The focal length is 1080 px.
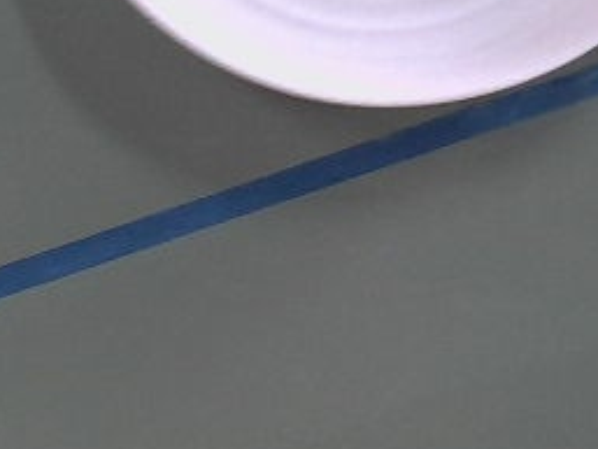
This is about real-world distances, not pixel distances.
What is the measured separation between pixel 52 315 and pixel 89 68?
0.082 meters

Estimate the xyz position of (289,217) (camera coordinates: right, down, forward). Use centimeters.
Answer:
(-0.3, -0.2, 35.9)

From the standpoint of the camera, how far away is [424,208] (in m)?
0.363

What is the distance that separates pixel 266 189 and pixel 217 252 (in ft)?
0.086

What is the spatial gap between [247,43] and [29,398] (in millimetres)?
133

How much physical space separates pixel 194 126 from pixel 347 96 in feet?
0.191

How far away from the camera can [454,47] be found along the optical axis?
1.155 feet

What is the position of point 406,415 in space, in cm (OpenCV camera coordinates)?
(3.5, 6.2, 35.4)

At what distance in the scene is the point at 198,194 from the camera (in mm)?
358

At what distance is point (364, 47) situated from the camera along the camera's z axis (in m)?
0.354

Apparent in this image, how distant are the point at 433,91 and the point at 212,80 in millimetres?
75

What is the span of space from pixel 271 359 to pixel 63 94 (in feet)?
0.364

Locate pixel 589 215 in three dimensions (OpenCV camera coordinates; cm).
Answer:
(9.5, -0.2, 36.7)

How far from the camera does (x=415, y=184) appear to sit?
0.364m

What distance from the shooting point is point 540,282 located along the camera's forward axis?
0.363m

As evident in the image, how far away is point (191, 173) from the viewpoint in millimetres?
359

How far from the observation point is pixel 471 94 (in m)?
0.333

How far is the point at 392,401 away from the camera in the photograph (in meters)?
0.354
